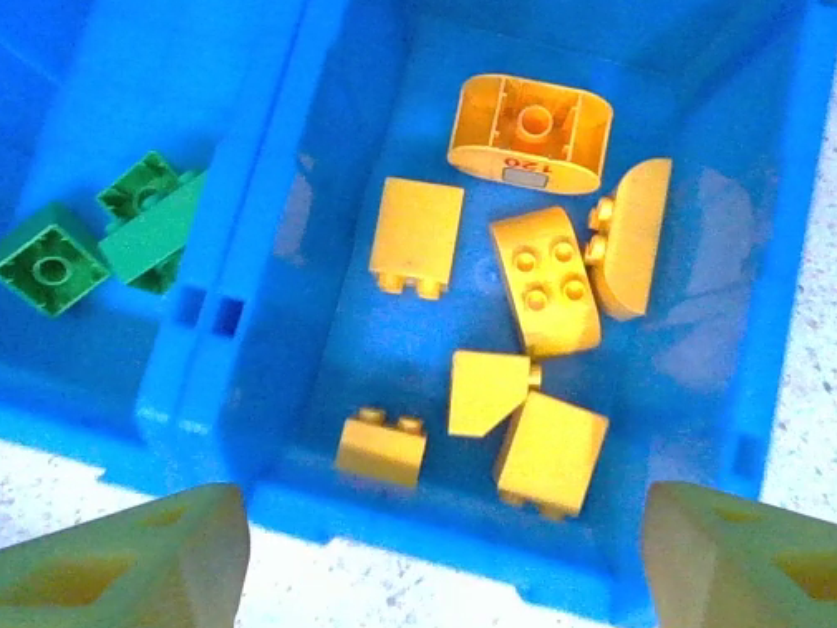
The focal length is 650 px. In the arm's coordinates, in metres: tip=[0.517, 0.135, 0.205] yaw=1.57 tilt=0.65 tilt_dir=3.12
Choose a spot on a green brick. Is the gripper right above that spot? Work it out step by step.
Green brick: pixel (52, 260)
Where the gripper would land: (438, 438)
Gap right in the picture ≈ -0.162 m
Gap up in the picture ≈ 0.075 m
Picture right, in the arm's axes = (cos(yaw), sin(yaw)) = (cos(1.57), sin(1.57)) = (0.001, 1.000)
Picture up, in the arm's axes = (-sin(yaw), cos(yaw)) = (-1.000, 0.001)
Move = gap right * picture right + gap up * picture up = -0.162 * (0.001, 1.000) + 0.075 * (-1.000, 0.001) = (-0.075, -0.162) m
Target = tip + move = (0.517, 0.135) + (-0.075, -0.162) = (0.442, -0.027) m
Distance to move = sqrt((-0.075)^2 + (-0.162)^2) = 0.179 m
Lined up (within 0.02 m)? 0.179 >= 0.02, so no
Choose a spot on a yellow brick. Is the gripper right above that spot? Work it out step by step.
Yellow brick: pixel (541, 260)
Where the gripper would land: (438, 438)
Gap right in the picture ≈ 0.042 m
Gap up in the picture ≈ 0.071 m
Picture right, in the arm's axes = (cos(yaw), sin(yaw)) = (cos(1.57), sin(1.57)) = (0.001, 1.000)
Picture up, in the arm's axes = (-sin(yaw), cos(yaw)) = (-1.000, 0.001)
Move = gap right * picture right + gap up * picture up = 0.042 * (0.001, 1.000) + 0.071 * (-1.000, 0.001) = (-0.071, 0.042) m
Target = tip + move = (0.517, 0.135) + (-0.071, 0.042) = (0.446, 0.177) m
Distance to move = sqrt((-0.071)^2 + 0.042^2) = 0.082 m
Lined up (within 0.02 m)? 0.082 >= 0.02, so no
